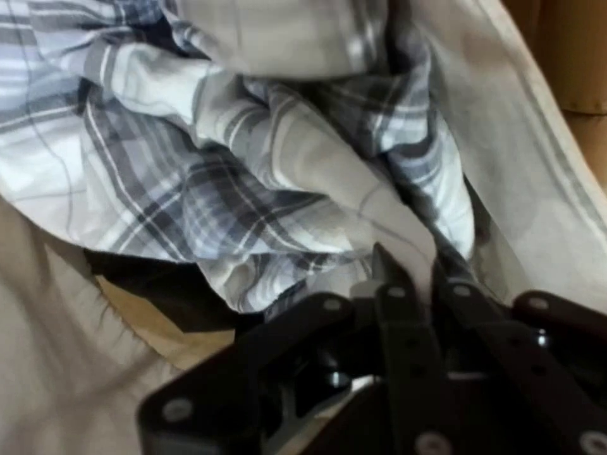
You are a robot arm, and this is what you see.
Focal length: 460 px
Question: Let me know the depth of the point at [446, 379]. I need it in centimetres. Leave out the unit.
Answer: 8.5

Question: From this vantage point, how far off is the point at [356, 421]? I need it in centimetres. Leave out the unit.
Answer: 8.4

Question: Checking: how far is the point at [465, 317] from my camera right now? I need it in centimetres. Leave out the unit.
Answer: 11.5

